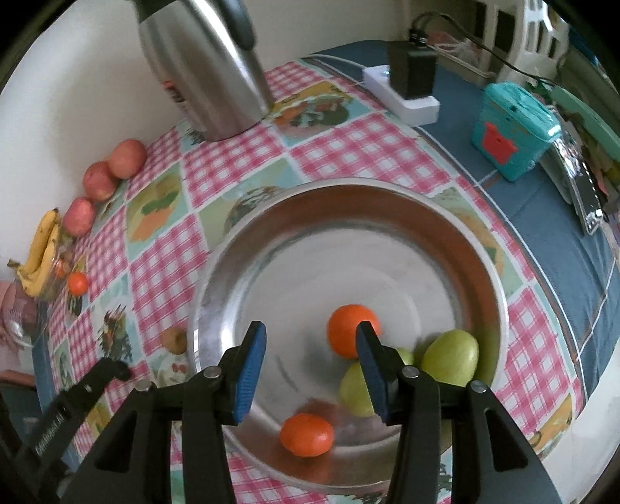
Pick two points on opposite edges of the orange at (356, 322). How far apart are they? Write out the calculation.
Actual size ≈ 3.5 cm
Endpoints: (332, 348), (370, 309)
Apparent size = √((370 - 332)² + (348 - 309)²) = 54 px
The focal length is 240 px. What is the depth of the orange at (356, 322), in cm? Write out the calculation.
Depth = focal length × actual size / apparent size = 240 × 3.5 / 54 = 15.6 cm
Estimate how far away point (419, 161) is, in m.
0.204
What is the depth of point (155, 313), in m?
0.216
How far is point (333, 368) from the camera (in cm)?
16.7
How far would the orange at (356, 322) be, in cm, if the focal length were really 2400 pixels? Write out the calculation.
Depth = focal length × actual size / apparent size = 2400 × 3.5 / 54 = 155.6 cm
